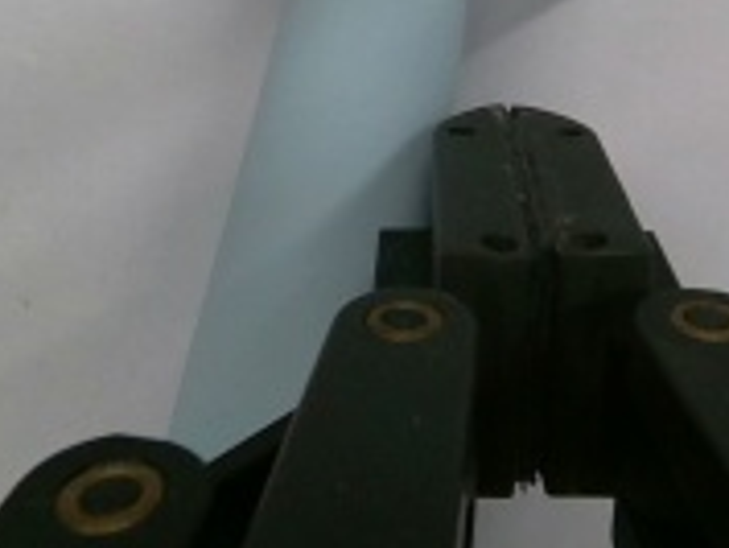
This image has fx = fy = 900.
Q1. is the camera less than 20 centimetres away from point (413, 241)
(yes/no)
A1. yes

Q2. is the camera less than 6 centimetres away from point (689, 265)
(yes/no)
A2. no

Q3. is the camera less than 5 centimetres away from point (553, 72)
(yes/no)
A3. no

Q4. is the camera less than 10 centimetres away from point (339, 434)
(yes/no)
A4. yes

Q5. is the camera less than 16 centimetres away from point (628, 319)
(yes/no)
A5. yes

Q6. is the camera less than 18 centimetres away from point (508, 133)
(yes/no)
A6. yes

